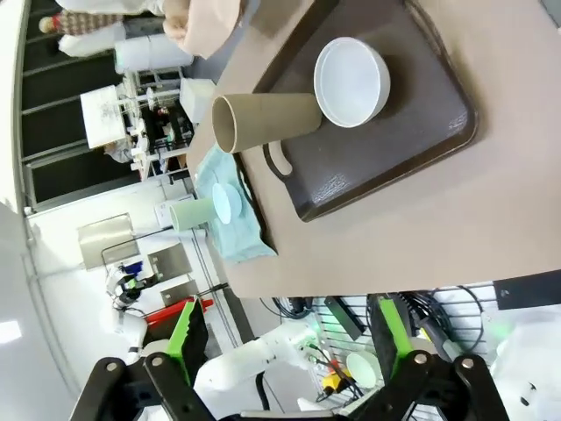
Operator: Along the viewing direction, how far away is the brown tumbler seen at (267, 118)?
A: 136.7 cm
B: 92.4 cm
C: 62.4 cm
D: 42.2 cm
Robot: D: 42.2 cm
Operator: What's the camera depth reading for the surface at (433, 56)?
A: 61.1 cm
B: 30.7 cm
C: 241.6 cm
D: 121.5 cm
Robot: B: 30.7 cm
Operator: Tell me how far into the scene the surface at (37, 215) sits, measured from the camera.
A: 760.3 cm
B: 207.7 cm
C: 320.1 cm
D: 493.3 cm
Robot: C: 320.1 cm
